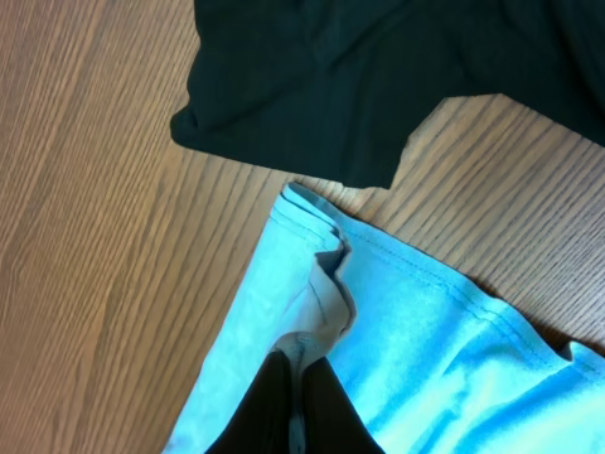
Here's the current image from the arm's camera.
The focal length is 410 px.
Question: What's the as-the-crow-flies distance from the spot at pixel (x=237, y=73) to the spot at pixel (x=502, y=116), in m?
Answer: 0.151 meters.

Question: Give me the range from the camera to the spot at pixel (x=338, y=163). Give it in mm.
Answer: 246 millimeters.

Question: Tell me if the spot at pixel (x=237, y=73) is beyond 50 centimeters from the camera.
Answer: No.

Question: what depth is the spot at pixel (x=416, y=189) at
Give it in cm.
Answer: 24.2 centimeters.

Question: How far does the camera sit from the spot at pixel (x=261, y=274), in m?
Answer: 0.279 meters.

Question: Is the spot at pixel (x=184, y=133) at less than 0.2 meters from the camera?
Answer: No.

